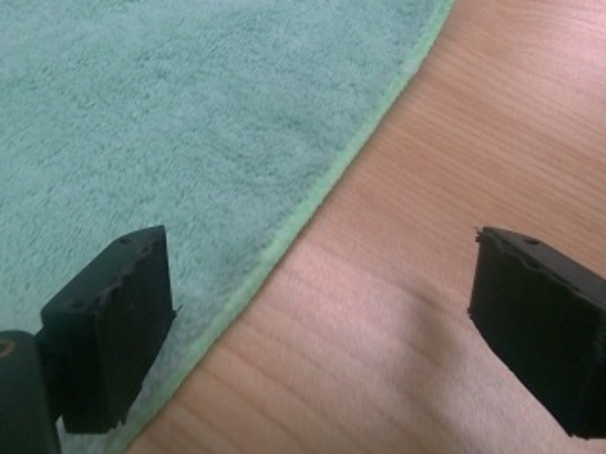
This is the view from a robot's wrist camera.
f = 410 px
Let me know the depth of the spot at x=533, y=212.
Answer:
5.2 inches.
Let me know the depth of the towel seen at x=74, y=122.
Answer:
5.4 inches.
Let me know the depth of the spot at x=91, y=396.
Answer:
2.5 inches.
Let me know the depth of the spot at x=178, y=220.
Answer:
5.0 inches.
